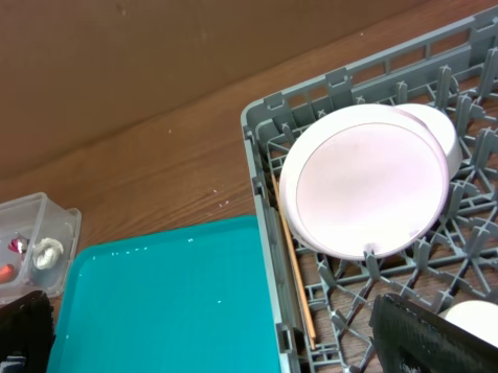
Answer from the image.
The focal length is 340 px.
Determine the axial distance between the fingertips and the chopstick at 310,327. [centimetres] 23.4 cm.
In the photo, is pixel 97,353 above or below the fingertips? Below.
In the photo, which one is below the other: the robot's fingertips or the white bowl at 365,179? The robot's fingertips.
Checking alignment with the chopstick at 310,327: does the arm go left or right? Right.
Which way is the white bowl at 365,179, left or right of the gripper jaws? Right.
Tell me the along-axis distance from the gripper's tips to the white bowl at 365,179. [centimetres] 26.3 cm.
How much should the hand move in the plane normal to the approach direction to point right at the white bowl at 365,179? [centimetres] 16.2 cm right; 7.2 cm down.
